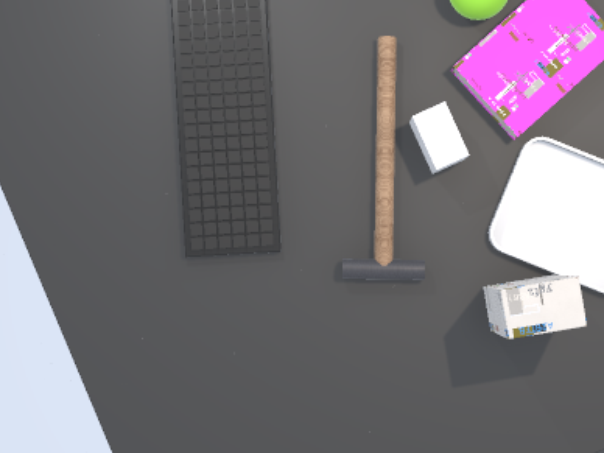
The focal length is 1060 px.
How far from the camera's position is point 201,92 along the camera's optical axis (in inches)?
56.64

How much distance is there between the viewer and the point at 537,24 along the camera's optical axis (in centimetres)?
140.5

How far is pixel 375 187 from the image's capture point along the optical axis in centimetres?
142.6

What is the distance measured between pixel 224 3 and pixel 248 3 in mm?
32

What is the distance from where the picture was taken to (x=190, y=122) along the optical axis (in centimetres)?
143.8

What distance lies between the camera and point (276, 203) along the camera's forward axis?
1.433 metres

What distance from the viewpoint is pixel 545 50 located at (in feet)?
4.604

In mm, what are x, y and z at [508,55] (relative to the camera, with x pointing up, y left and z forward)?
(226, -273, 1405)

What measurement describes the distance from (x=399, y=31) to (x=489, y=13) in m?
0.127

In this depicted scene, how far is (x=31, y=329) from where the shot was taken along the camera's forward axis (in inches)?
81.62

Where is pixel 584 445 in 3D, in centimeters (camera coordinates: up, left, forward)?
(-29.7, -38.2, 141.8)

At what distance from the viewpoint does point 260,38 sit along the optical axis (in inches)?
56.61

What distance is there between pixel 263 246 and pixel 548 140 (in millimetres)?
407

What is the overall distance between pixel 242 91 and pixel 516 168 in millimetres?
383

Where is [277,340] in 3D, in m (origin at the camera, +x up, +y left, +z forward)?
(-0.155, 0.033, 1.440)

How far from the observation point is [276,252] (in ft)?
4.739
